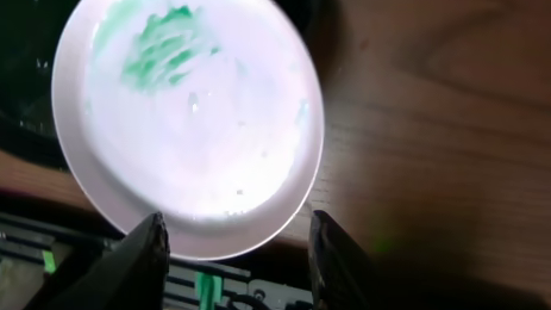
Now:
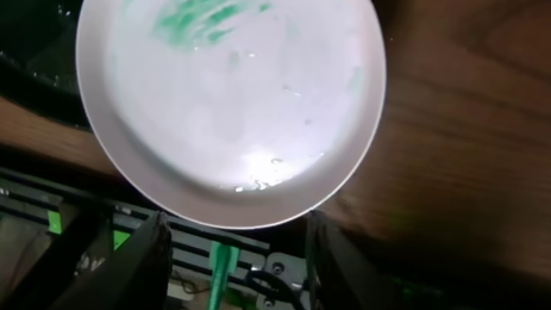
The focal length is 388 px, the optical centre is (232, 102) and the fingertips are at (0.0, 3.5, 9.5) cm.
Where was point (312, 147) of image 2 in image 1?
[270, 177]
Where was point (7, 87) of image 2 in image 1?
out of view
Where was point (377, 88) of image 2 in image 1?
[318, 119]
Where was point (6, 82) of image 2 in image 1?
out of view
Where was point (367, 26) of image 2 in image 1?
[304, 63]
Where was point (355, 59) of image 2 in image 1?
[299, 92]
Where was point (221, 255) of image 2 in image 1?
[205, 285]
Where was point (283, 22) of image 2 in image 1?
[233, 62]
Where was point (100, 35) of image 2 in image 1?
[75, 83]
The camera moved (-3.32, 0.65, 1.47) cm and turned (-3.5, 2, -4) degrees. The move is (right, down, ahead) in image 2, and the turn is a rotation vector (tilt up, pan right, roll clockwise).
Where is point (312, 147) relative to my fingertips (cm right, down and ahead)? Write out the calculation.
Match in image 1: (270, 177)
Lens distortion: small
Without the rotation = (270, 177) rotated by (3.5, -2, 4) degrees = (252, 154)
Parallax in x = 252 - 312 = -60 px
Pixels from centre = 252 - 232 = 20 px
Depth = (focal length * move right - pixels from centre * move ahead) / parallax = (388 * (-3.32) - 20 * 1.47) / (-60) = (-1288.16 - 29.4) / (-60) = -1317.56 / (-60) = 22.0 cm
Right of the camera = (x - centre x) * depth / focal length = (312 - 232) * 22.0 / 388 = 4.5 cm
Down from the camera = (y - centre y) * depth / focal length = (147 - 102) * 22.0 / 388 = 2.6 cm
From the fingertips = (right, down, depth) - fingertips = (4.5, 2.6, 22.0) - (0.0, 3.5, 9.5) = (4.5, -0.9, 12.5) cm
Would closing now pinch that exact spot? no
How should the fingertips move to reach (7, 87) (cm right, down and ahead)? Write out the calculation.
Match in image 1: out of view, so can't triangulate
Estimated depth ~ 28.6 cm
Right of the camera = (x - centre x) * depth / focal length = (7 - 232) * 28.6 / 388 = -16.6 cm
Down from the camera = (y - centre y) * depth / focal length = (87 - 102) * 28.6 / 388 = -1.1 cm
From the fingertips = (right, down, depth) - fingertips = (-16.6, -1.1, 28.6) - (0.0, 3.5, 9.5) = (-16.6, -4.6, 19.1) cm
Would closing now pinch that exact spot? no
